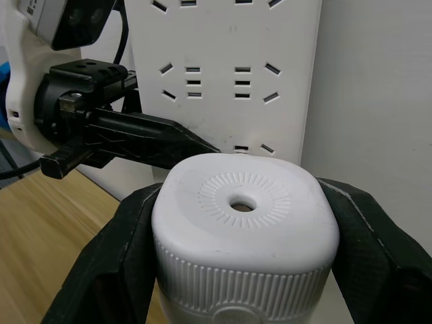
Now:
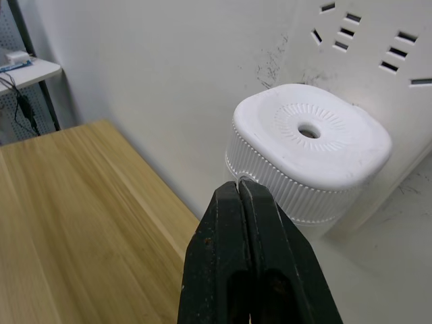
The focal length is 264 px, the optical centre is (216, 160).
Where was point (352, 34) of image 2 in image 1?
[199, 82]
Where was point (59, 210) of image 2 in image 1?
[29, 257]
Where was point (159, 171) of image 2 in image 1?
[120, 197]
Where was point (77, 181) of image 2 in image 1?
[43, 225]
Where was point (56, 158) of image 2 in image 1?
[17, 208]
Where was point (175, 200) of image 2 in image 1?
hidden
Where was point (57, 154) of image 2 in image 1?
[18, 204]
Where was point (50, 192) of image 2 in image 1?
[17, 241]
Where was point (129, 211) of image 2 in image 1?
hidden
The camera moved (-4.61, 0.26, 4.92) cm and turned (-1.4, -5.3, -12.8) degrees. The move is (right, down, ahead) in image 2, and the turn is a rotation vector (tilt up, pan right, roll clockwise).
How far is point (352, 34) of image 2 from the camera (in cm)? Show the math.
Match in image 1: (199, 82)
Lens distortion: small
With the camera's turn undone = (199, 82) rotated by (1.4, 5.3, 12.8) degrees = (242, 76)
Parallax in x = 242 - 352 = -110 px
Pixels from centre = 242 - 216 = 26 px
Depth = (focal length * move right - pixels from centre * move ahead) / parallax = (264 * (-4.61) - 26 * 4.92) / (-110) = (-1217.04 - 127.92) / (-110) = -1344.96 / (-110) = 12.2 cm
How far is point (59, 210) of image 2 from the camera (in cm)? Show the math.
Match in image 1: (29, 257)
Lens distortion: small
With the camera's turn undone = (29, 257) rotated by (1.4, 5.3, 12.8) degrees = (50, 206)
Parallax in x = 50 - 59 = -9 px, too small to triangulate
Depth by eye ~ 36.8 cm
